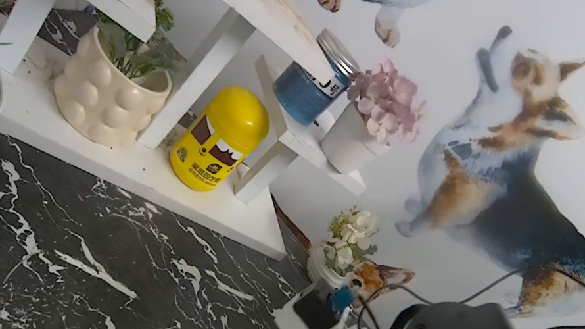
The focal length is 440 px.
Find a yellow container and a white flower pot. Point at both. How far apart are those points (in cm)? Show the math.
Yellow container: pixel (223, 135), depth ≈ 50.1 cm
White flower pot: pixel (110, 104), depth ≈ 43.6 cm
Offset in the image plane ≈ 10.6 cm
Depth offset = 50.1 − 43.6 = 6.5 cm
Straight-line distance = √(offset in the image plane² + depth offset²) = √(10.6² + 6.5²) = 12.4 cm
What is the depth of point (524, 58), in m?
0.610
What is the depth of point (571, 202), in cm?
64.6
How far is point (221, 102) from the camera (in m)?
0.500
